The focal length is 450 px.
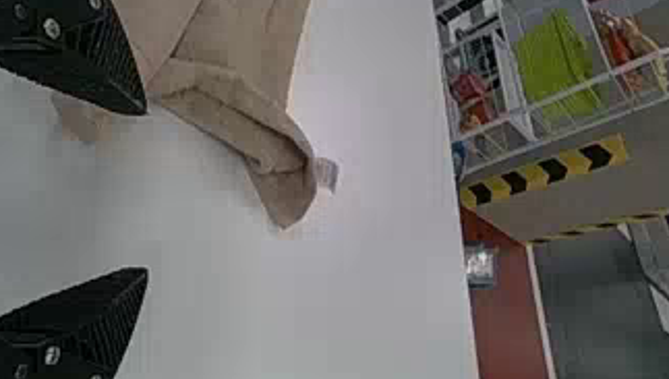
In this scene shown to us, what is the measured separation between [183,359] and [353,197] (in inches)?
9.19

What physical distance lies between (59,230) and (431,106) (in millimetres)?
529

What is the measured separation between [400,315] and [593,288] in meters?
4.105

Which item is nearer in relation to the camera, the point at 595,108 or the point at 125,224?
the point at 125,224

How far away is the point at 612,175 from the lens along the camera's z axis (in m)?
2.237

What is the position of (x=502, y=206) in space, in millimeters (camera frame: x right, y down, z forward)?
(931, 93, 2561)

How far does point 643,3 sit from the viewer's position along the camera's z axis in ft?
7.234

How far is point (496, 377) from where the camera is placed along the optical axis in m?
2.223

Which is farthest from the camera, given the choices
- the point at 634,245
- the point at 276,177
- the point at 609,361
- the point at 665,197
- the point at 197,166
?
the point at 634,245

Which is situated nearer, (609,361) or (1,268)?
(1,268)

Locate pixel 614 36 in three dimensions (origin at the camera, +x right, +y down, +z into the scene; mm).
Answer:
(907, -499, 1504)

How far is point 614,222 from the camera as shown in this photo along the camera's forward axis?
8.708 feet

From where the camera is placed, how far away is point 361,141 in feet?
1.624

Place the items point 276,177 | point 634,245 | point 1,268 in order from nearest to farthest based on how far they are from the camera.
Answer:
point 1,268, point 276,177, point 634,245

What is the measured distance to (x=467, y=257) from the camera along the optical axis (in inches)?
84.72

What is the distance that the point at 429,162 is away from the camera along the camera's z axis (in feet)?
1.964

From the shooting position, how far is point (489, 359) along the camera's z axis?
223.8cm

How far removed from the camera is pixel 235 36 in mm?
388

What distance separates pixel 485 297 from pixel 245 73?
7.567 ft

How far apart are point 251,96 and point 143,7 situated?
0.335 ft

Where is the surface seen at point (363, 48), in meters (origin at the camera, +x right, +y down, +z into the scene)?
(0.035, -0.176, 0.565)

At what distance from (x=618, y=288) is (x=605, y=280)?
1.212ft

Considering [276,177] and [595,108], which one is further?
[595,108]
